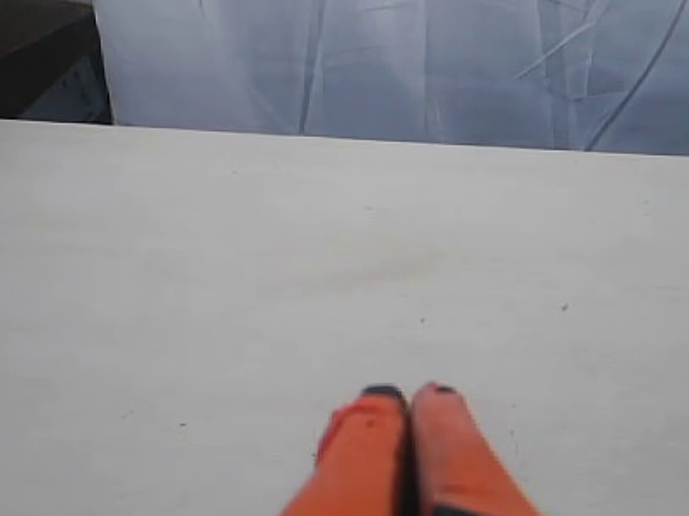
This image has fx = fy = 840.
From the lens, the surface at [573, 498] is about 36.7 cm away.
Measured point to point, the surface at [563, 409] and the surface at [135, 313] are 24.1 cm apart.
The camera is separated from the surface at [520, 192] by 61.9 cm.
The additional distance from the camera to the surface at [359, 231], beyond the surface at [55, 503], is 19.7 cm.
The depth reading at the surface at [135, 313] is 48.7 cm.
